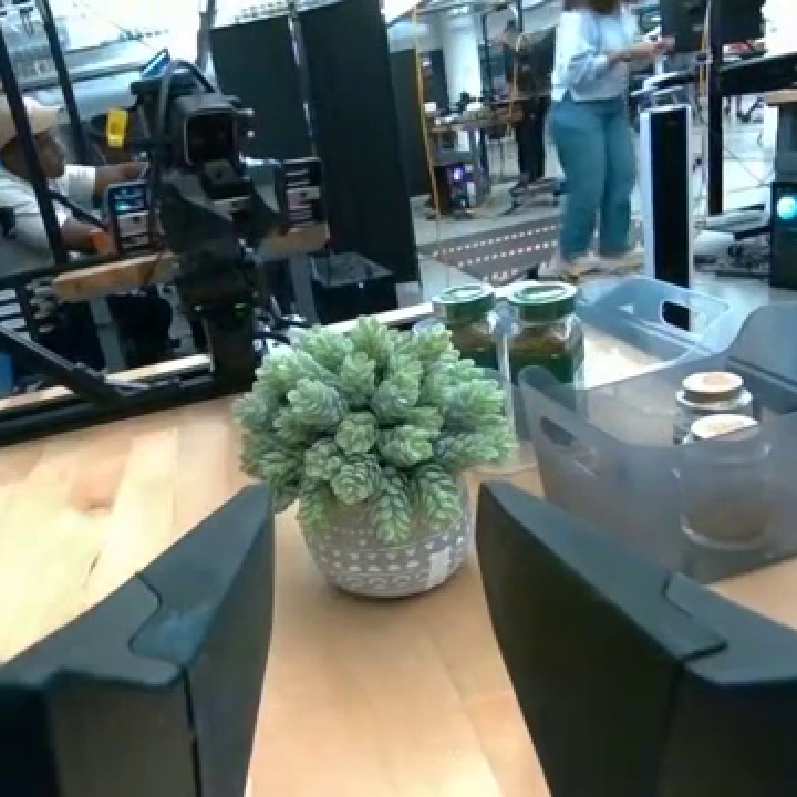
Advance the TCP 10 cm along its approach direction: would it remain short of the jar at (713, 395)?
Yes
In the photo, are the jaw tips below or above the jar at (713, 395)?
Below
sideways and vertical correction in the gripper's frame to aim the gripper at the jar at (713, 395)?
22.1 cm right, then 8.2 cm down
